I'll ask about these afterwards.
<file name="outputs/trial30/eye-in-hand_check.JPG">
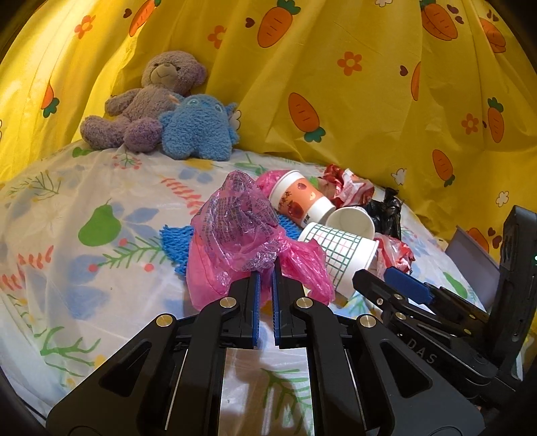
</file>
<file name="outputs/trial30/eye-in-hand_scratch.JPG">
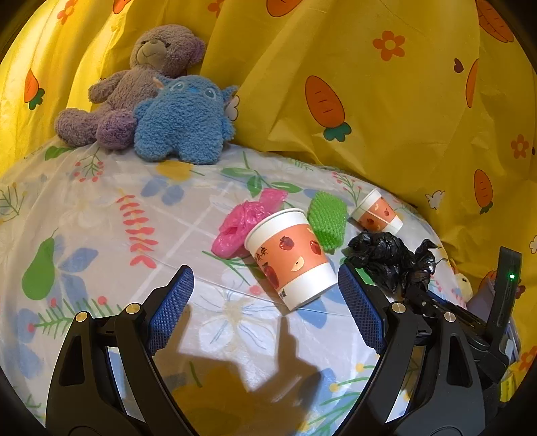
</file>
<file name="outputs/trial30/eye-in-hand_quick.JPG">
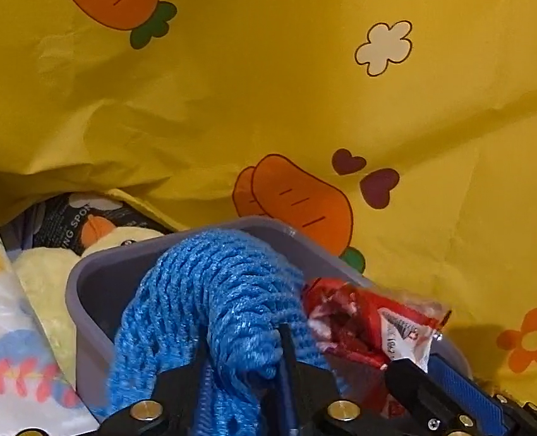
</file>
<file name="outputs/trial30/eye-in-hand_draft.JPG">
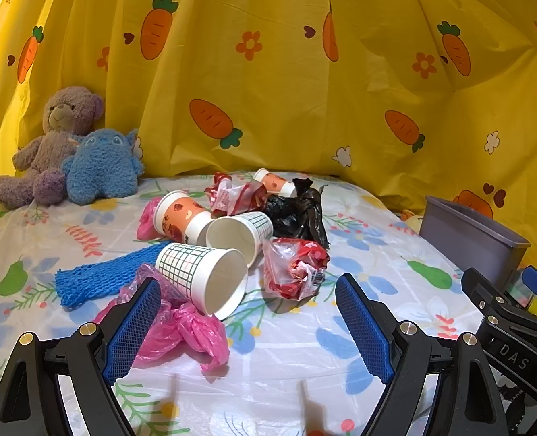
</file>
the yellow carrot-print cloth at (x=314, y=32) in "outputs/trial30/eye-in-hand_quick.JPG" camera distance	39.9 centimeters
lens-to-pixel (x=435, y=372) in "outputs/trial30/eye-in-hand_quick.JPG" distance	16.4 centimeters
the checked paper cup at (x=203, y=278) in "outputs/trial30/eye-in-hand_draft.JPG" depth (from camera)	19.4 centimeters
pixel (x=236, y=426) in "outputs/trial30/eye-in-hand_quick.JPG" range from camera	9.0 centimeters
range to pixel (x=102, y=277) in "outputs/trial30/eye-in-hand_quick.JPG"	20.8 centimeters
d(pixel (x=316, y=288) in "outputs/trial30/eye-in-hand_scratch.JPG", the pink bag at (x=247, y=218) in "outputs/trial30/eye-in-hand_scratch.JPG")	9.2 centimeters
